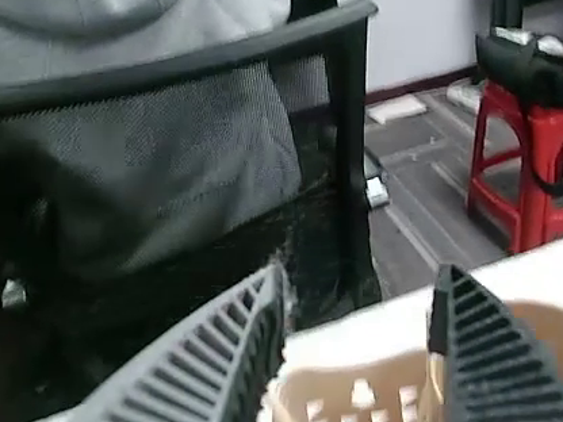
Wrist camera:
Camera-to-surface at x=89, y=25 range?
69.7 cm
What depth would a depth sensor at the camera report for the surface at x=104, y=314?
82.6 cm
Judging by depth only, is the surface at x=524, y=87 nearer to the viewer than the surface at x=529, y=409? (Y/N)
N
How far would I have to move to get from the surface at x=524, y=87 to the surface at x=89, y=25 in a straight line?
104.9 cm
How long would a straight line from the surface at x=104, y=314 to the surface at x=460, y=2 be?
193.4 cm
